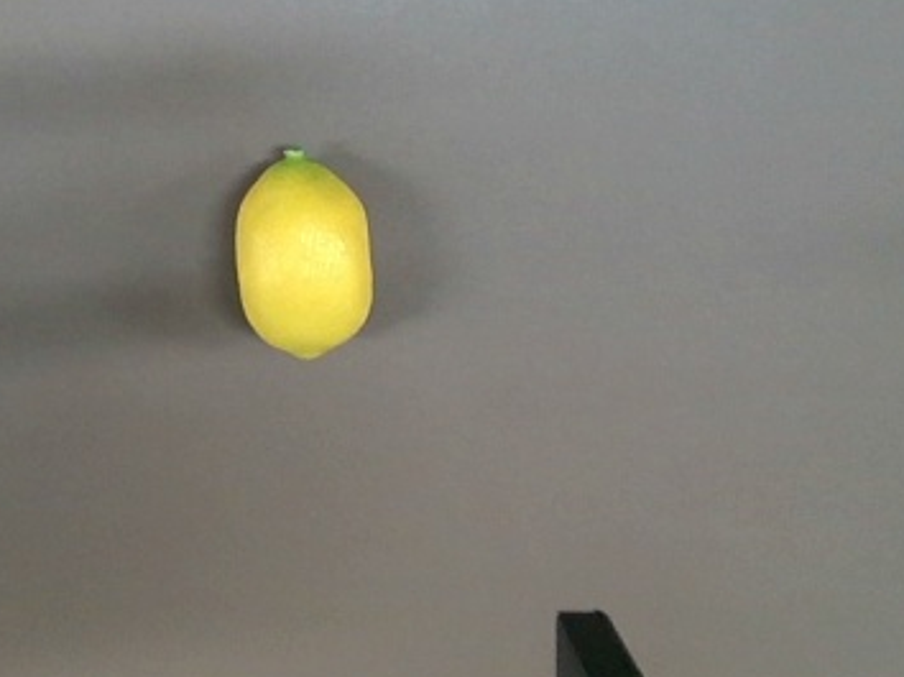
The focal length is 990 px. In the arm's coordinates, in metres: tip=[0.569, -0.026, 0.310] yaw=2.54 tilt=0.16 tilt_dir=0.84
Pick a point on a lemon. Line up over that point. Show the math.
Lemon: at (302, 218)
Going straight down, the gripper lands at: (313, 239)
Offset right in the image ~ -0.004 m
Offset up in the image ~ 0.008 m
Image right, in the arm's axes = (cos(yaw), sin(yaw)) = (cos(2.54), sin(2.54)) = (-0.824, 0.566)
Image up, in the arm's axes = (-sin(yaw), cos(yaw)) = (-0.566, -0.824)
Move = offset right * image right + offset up * image up = -0.004 * (-0.824, 0.566) + 0.008 * (-0.566, -0.824) = (-0.001, -0.009) m
New position = tip + move = (0.569, -0.026) + (-0.001, -0.009) = (0.568, -0.035) m
Length of the move = sqrt((-0.001)**2 + (-0.009)**2) = 0.009 m
Already lined up (within 0.02 m)? 0.009 < 0.02, so yes
